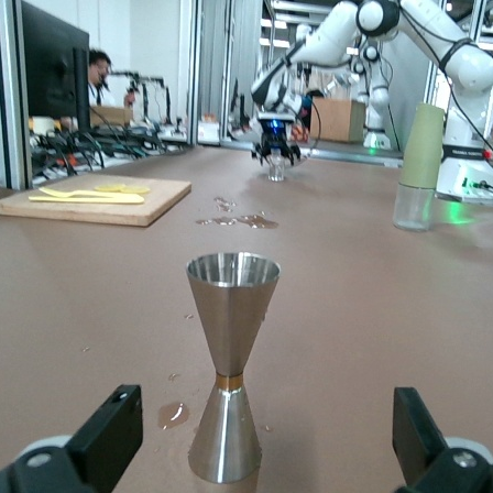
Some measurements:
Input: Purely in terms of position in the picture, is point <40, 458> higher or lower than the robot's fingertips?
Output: lower
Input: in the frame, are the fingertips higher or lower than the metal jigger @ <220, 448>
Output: higher
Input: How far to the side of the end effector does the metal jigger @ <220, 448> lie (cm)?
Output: left: 3.2
